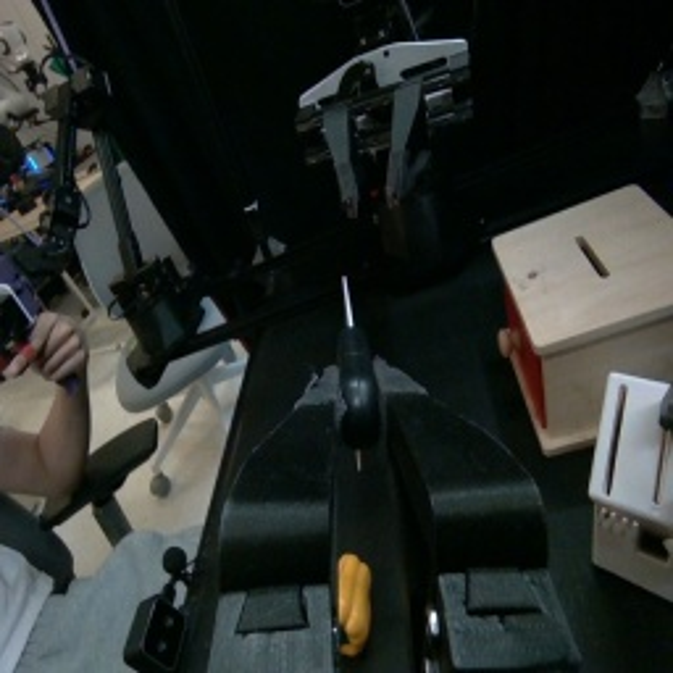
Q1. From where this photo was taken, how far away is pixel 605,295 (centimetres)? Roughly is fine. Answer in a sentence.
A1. Pixel 605,295 sits 34 centimeters from the camera.

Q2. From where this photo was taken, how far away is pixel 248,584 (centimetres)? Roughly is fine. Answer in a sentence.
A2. Pixel 248,584 sits 7 centimeters from the camera.

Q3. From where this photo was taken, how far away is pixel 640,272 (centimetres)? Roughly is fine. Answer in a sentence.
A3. Pixel 640,272 sits 35 centimeters from the camera.

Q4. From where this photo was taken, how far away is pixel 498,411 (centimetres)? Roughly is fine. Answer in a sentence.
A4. Pixel 498,411 sits 43 centimeters from the camera.

